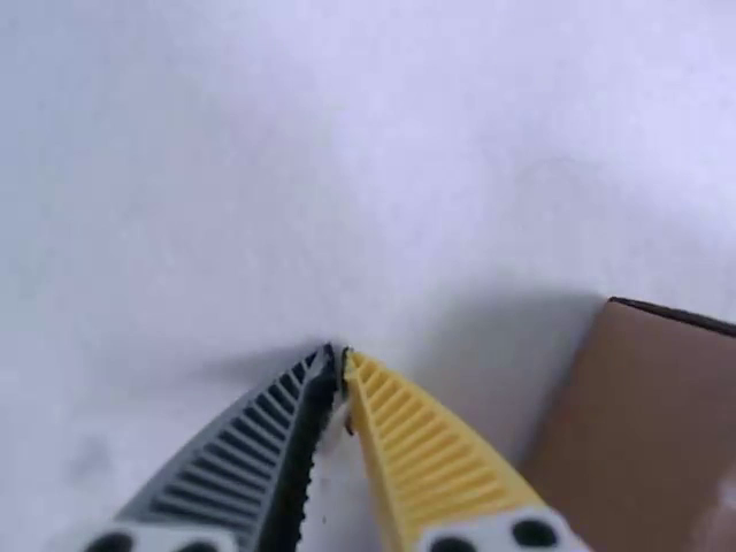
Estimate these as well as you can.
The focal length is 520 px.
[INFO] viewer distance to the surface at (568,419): 15 cm
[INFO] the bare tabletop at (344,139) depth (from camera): 14 cm
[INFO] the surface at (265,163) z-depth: 14 cm
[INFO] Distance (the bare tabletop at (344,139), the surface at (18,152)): 8 cm
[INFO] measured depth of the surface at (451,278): 15 cm
